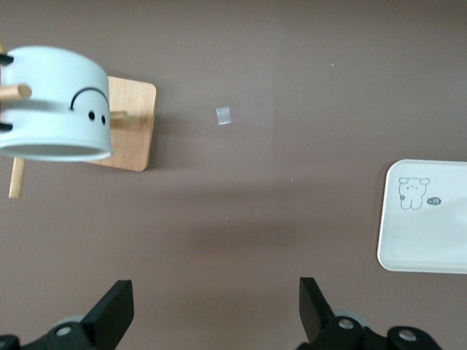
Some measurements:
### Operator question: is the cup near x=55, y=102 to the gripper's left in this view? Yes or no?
yes

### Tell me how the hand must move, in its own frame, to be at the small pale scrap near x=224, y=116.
Move 1.2 centimetres to the left, 14.4 centimetres up and 37.2 centimetres forward.

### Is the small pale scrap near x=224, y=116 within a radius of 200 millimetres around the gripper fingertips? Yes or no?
no

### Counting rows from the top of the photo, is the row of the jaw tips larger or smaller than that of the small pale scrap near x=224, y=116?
The row number is larger for the jaw tips.

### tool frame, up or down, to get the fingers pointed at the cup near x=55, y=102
In the tool frame, the vertical direction toward the cup near x=55, y=102 is up.

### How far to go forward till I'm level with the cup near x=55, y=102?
Close to 8.5 centimetres.

